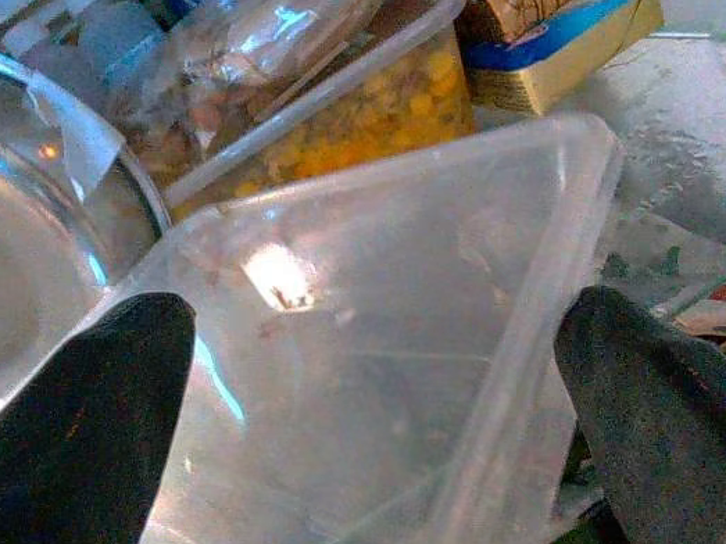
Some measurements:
the spot at pixel (x=573, y=260) observed depth (cm):
10.5
the spot at pixel (x=592, y=36) depth from viewpoint (cm):
23.3
the spot at pixel (x=507, y=392) distance from viewpoint (cm):
9.6
the spot at pixel (x=324, y=36) observed depth (cm):
21.5
the spot at pixel (x=9, y=203) observed depth (cm):
19.1
the spot at pixel (x=632, y=81) vs the spot at pixel (x=300, y=124) depth delta (cm):
3.4
